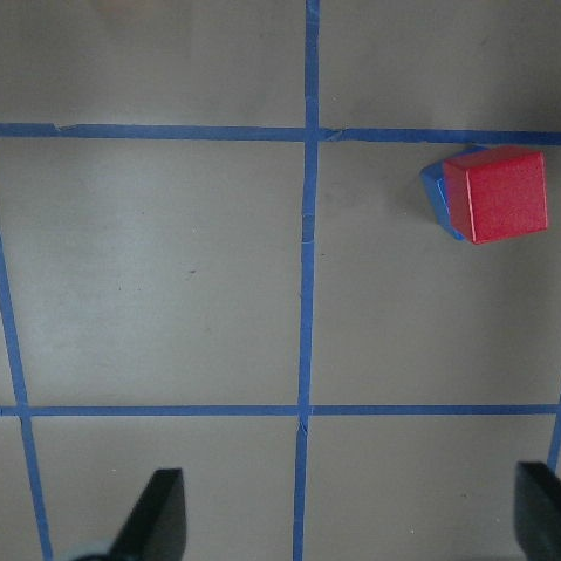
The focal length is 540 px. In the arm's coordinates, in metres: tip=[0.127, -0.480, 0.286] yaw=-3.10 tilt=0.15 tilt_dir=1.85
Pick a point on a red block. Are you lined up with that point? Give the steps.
Red block: pixel (497, 184)
Going straight down, the gripper lands at: (307, 260)
Error right in the image ~ 0.113 m
Error up in the image ~ 0.066 m
Image right, in the arm's axes = (cos(yaw), sin(yaw)) = (cos(-3.10), sin(-3.10)) = (-0.999, -0.042)
Image up, in the arm's axes = (-sin(yaw), cos(yaw)) = (0.042, -0.999)
Move = error right * image right + error up * image up = 0.113 * (-0.999, -0.042) + 0.066 * (0.042, -0.999) = (-0.110, -0.071) m
Target = tip + move = (0.127, -0.480) + (-0.110, -0.071) = (0.017, -0.551) m
Length of the move = sqrt((-0.110)**2 + (-0.071)**2) = 0.131 m
Lined up (within 0.02 m)? 0.131 >= 0.02, so no
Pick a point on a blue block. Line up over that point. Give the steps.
Blue block: pixel (432, 175)
Going straight down, the gripper lands at: (307, 260)
Error right in the image ~ 0.091 m
Error up in the image ~ 0.067 m
Image right, in the arm's axes = (cos(yaw), sin(yaw)) = (cos(-3.10), sin(-3.10)) = (-0.999, -0.042)
Image up, in the arm's axes = (-sin(yaw), cos(yaw)) = (0.042, -0.999)
Move = error right * image right + error up * image up = 0.091 * (-0.999, -0.042) + 0.067 * (0.042, -0.999) = (-0.088, -0.071) m
Target = tip + move = (0.127, -0.480) + (-0.088, -0.071) = (0.039, -0.551) m
Length of the move = sqrt((-0.088)**2 + (-0.071)**2) = 0.113 m
Already lined up (within 0.02 m)? 0.113 >= 0.02, so no
